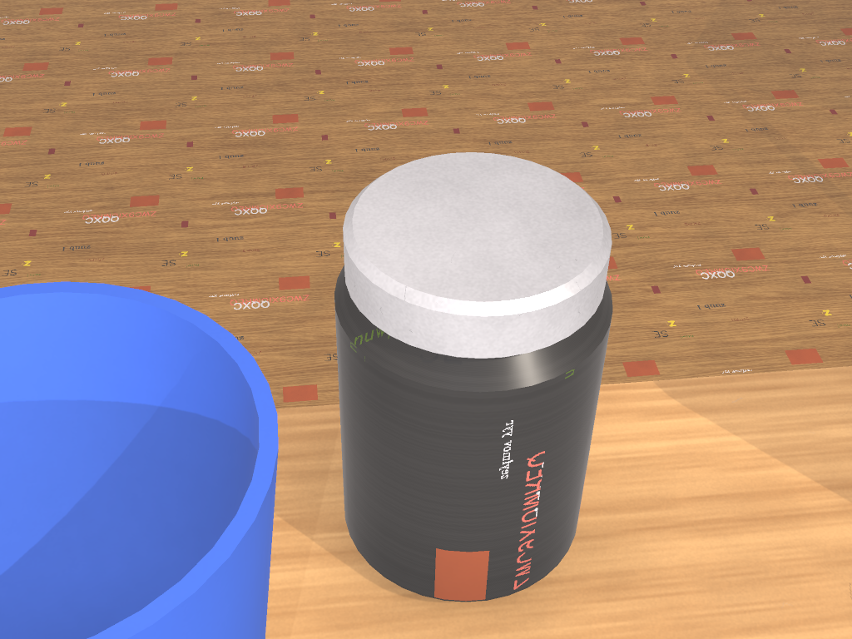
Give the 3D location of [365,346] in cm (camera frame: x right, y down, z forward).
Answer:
(-1.3, 0.6, 23.5)

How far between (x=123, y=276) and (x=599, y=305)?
1.428 metres

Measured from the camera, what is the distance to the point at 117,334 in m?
0.207

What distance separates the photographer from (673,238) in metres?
1.683

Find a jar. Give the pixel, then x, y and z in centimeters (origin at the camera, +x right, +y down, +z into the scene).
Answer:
(469, 370), at (0.9, 1.0, 22.8)

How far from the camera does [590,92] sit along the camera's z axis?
2.002 metres

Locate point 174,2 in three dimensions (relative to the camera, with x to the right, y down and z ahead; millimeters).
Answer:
(-499, -629, 2242)

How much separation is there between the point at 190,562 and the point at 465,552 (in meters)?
0.064

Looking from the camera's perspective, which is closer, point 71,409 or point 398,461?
point 71,409

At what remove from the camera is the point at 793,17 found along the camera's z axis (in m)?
2.236

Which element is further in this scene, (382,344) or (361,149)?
(361,149)

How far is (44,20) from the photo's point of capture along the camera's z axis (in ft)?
7.131

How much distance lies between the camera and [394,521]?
262mm

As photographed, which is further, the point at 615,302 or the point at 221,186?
the point at 221,186

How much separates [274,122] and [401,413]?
172.6cm

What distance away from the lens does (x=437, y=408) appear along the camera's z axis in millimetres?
232

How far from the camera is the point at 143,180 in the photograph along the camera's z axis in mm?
1774

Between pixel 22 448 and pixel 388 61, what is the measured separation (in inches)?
75.66
